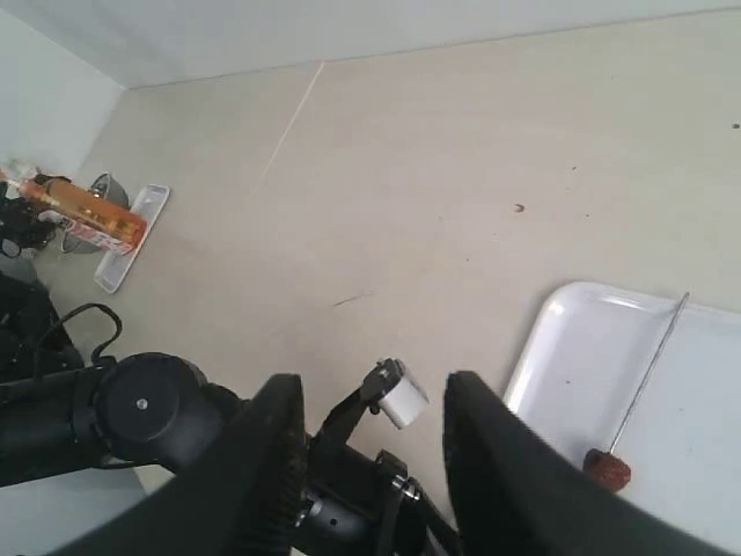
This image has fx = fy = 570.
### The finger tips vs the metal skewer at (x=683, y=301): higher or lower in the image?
lower

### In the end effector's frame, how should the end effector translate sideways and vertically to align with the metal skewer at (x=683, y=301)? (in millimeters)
right: 215 millimeters, down: 92 millimeters

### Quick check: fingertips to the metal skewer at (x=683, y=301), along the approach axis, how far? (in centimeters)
approx. 25.2 centimeters

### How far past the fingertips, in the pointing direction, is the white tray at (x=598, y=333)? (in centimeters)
approx. 27.7 centimeters

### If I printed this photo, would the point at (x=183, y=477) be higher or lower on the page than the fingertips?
lower

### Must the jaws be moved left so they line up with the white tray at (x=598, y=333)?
no

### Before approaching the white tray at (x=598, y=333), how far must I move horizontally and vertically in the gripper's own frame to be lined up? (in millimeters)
right: 172 millimeters, down: 129 millimeters

